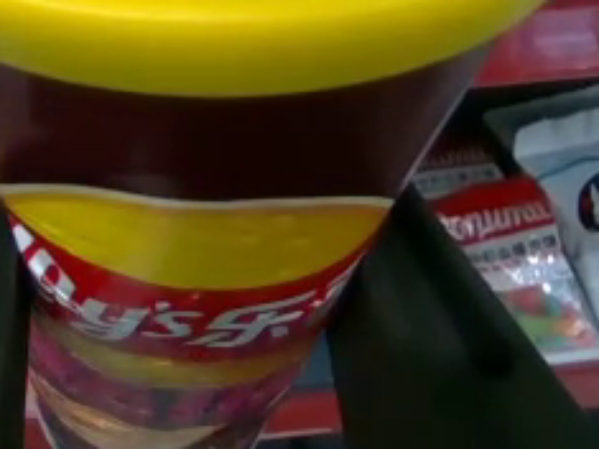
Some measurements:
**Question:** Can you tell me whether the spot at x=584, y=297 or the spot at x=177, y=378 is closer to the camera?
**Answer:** the spot at x=177, y=378

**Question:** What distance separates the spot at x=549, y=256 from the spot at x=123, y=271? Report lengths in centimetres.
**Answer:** about 77 cm

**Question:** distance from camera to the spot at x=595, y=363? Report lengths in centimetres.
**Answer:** about 79 cm

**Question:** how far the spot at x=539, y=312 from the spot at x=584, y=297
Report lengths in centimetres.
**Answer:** about 5 cm

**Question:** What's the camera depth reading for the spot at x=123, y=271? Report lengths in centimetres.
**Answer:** about 7 cm

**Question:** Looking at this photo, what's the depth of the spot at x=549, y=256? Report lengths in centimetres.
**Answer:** about 81 cm

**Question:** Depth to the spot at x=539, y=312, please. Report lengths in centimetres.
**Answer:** about 79 cm

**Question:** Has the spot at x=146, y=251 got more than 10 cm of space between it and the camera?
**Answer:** no

